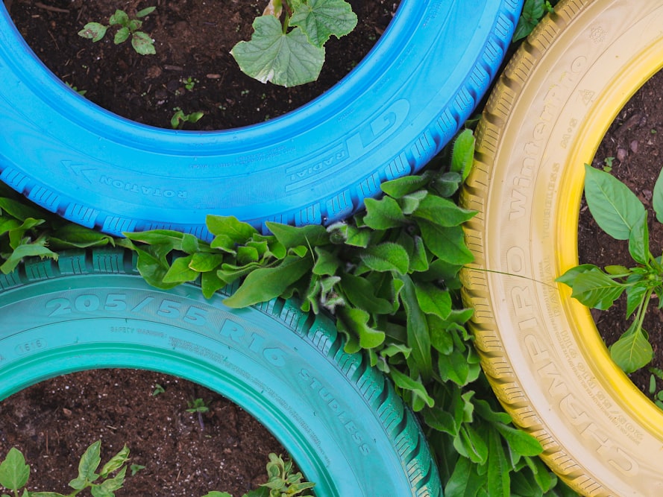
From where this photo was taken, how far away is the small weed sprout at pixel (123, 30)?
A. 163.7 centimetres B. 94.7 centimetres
B. 94.7 centimetres

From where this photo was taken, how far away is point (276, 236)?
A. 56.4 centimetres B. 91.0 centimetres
B. 91.0 centimetres

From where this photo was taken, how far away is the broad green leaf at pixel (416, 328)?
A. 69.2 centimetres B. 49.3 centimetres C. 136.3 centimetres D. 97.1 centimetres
D. 97.1 centimetres

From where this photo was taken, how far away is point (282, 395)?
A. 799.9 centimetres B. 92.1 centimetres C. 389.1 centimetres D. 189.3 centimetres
B. 92.1 centimetres

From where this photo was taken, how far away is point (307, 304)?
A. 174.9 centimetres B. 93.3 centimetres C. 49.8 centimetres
B. 93.3 centimetres

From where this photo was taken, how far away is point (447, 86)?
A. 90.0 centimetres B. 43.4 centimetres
A. 90.0 centimetres

